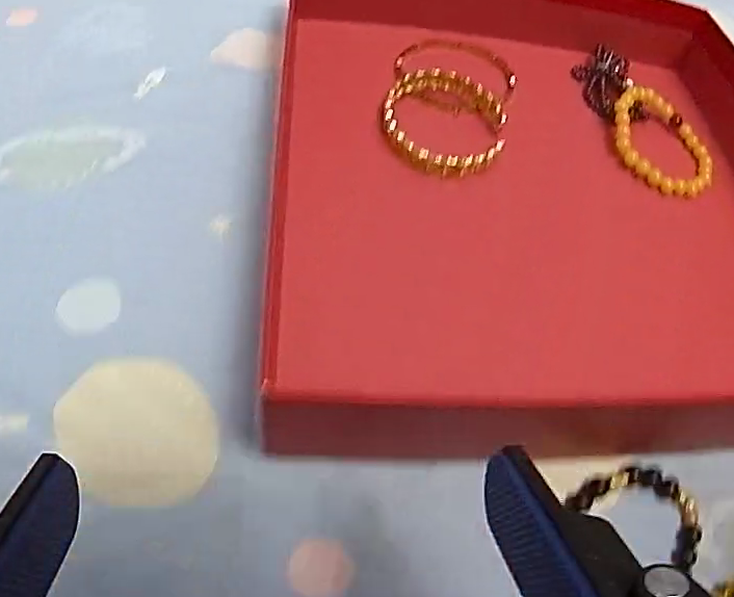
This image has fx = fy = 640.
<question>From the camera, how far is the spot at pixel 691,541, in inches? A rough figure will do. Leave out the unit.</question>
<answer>7</answer>
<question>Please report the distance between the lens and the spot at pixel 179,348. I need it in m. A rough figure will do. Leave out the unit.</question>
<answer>0.21</answer>
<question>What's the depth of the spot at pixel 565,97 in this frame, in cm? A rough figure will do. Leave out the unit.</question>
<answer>31</answer>
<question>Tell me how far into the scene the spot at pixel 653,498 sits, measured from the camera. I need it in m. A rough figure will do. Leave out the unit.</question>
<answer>0.20</answer>
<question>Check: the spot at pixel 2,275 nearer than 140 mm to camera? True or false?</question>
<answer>false</answer>
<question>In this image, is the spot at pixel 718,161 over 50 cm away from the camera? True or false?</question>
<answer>false</answer>
